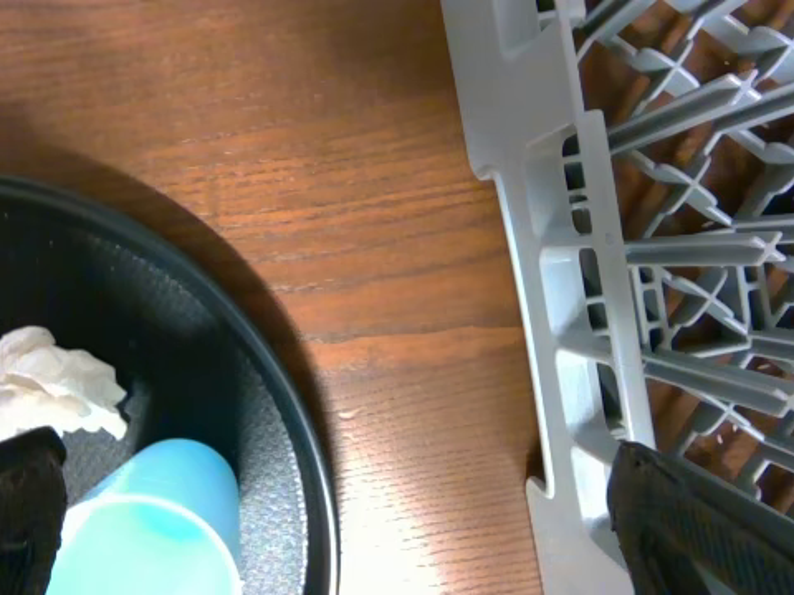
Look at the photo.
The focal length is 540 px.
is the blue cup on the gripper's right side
no
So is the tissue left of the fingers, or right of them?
The answer is left.
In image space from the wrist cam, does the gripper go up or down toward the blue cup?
Nudge it down.
